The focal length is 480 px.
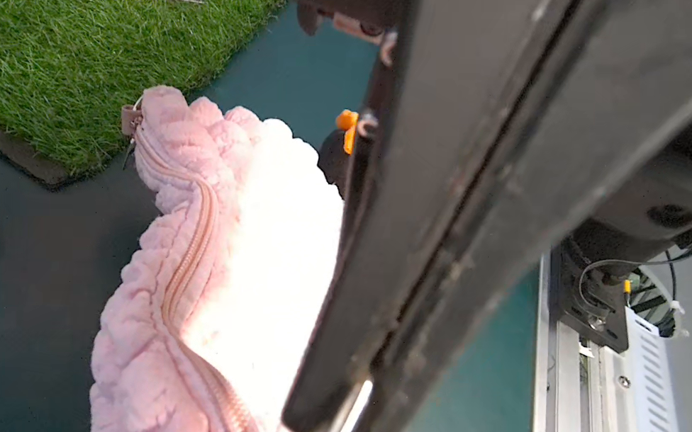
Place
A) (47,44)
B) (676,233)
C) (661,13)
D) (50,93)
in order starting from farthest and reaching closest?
(47,44)
(50,93)
(676,233)
(661,13)

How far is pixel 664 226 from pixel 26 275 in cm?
26.6

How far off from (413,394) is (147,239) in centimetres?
13.3

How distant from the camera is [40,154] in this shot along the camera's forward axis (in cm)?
27.6

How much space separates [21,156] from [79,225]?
5.9 cm

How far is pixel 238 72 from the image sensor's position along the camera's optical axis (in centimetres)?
43.5

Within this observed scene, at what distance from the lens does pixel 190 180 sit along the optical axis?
19.3 cm

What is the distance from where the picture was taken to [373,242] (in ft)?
0.222

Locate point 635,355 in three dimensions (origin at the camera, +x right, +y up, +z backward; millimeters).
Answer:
(237, -115, -475)

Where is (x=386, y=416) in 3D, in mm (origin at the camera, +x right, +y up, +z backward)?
(5, -27, -69)

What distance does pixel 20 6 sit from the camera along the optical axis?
0.336 meters

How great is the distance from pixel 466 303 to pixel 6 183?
0.293 m

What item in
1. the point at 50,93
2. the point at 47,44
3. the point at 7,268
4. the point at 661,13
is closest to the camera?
the point at 661,13

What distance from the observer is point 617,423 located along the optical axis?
16.17 inches

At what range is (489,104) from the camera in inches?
2.65

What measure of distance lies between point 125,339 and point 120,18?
1.121ft

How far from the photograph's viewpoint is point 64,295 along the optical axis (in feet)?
0.775

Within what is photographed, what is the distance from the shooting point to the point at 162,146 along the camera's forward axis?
20.3 centimetres

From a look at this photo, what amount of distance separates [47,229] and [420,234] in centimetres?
26.3

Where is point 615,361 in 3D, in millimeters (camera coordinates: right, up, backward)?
(213, -116, -456)

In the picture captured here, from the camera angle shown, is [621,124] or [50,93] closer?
[621,124]
